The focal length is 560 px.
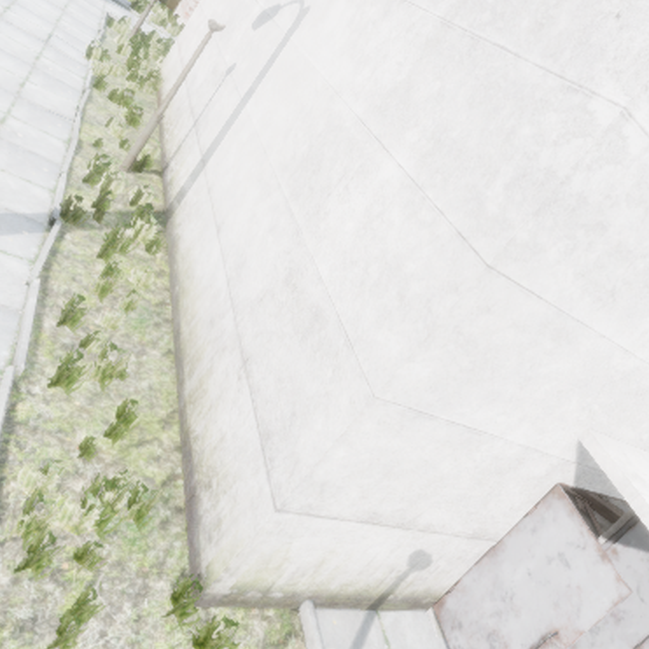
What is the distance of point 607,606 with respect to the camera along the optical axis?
540cm

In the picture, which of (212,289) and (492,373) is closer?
(492,373)

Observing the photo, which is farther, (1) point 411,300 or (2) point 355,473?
(2) point 355,473

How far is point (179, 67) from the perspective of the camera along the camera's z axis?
14931 millimetres

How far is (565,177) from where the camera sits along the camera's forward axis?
137 inches

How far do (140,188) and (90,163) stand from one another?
3.06 ft

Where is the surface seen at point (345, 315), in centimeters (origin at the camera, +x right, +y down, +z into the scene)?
(21, -11, 500)

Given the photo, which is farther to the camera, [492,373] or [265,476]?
[265,476]

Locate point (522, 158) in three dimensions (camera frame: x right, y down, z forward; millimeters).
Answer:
(1458, -1228, 3842)

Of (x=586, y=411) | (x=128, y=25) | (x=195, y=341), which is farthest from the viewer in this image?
(x=128, y=25)

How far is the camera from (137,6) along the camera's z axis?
2198 centimetres

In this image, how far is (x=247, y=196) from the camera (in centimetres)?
780

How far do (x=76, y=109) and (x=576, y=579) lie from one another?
38.7ft

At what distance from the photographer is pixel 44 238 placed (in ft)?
26.3

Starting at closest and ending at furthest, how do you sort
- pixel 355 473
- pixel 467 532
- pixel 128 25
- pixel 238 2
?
pixel 355 473 < pixel 467 532 < pixel 238 2 < pixel 128 25

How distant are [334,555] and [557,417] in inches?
97.1

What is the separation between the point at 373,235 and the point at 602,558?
3886 millimetres

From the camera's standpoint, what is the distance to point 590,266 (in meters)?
4.10

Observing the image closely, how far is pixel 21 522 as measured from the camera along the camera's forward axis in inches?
201

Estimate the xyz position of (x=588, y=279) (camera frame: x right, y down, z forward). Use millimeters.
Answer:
(2094, -365, 4184)

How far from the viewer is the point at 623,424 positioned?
576 centimetres

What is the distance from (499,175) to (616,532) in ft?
19.9

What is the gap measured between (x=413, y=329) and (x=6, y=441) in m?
3.82
